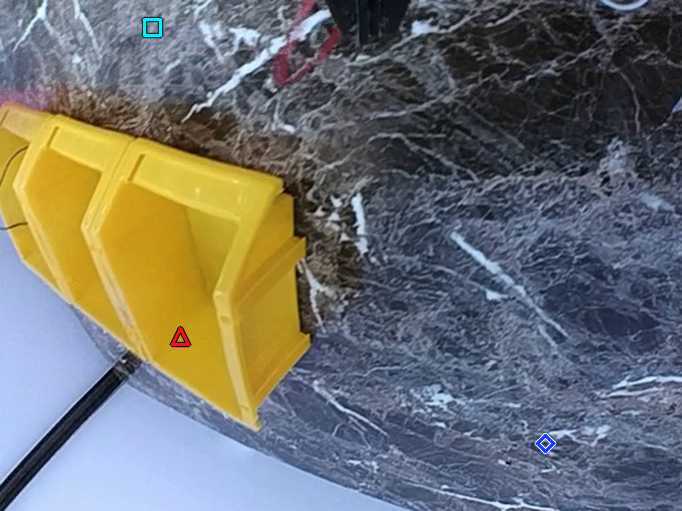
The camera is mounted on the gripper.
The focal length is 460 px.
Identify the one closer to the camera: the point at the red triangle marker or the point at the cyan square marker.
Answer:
The point at the cyan square marker
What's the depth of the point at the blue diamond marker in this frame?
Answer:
Approx. 11.1 inches
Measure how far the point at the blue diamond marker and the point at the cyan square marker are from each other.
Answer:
Approx. 15.1 inches
